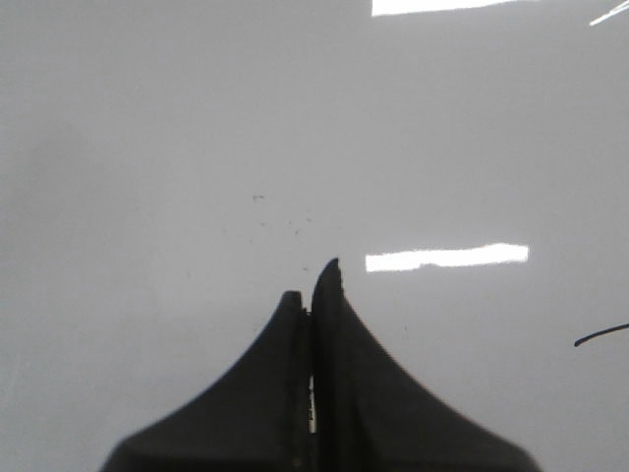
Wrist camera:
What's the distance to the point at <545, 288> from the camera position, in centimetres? 37.8 cm.
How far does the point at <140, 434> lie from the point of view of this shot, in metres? 0.060 m.
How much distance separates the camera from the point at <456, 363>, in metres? 0.372 m.
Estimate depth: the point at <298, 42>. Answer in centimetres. 42.1 cm.
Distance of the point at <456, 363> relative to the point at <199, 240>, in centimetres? 22.6 cm.
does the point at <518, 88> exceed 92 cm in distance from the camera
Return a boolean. False
